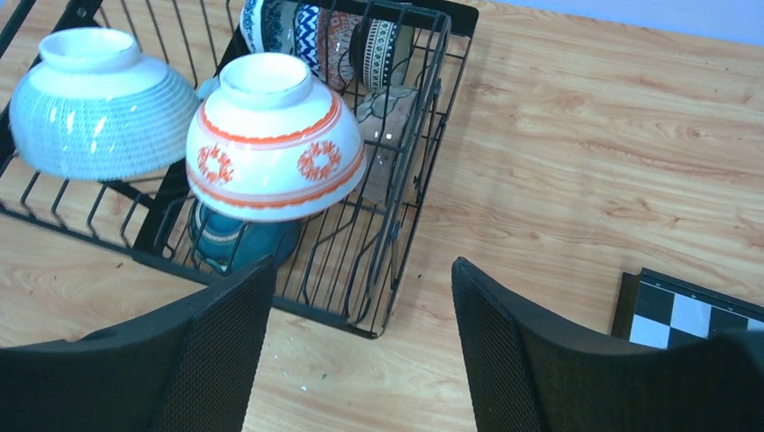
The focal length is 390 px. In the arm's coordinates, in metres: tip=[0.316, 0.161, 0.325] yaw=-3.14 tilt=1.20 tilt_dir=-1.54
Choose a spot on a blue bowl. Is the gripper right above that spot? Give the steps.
Blue bowl: pixel (268, 238)
Going straight down, the gripper lands at: (390, 318)
Offset right in the image ≈ -0.122 m
Offset up in the image ≈ 0.073 m
Image right, in the arm's axes = (cos(yaw), sin(yaw)) = (cos(-3.14), sin(-3.14)) = (-1.000, -0.002)
Image up, in the arm's axes = (-sin(yaw), cos(yaw)) = (0.002, -1.000)
Move = offset right * image right + offset up * image up = -0.122 * (-1.000, -0.002) + 0.073 * (0.002, -1.000) = (0.122, -0.073) m
Goal = tip + move = (0.316, 0.161) + (0.122, -0.073) = (0.438, 0.088) m
Distance to move = sqrt(0.122^2 + (-0.073)^2) = 0.142 m
Lined up (within 0.02 m)? 0.142 >= 0.02, so no
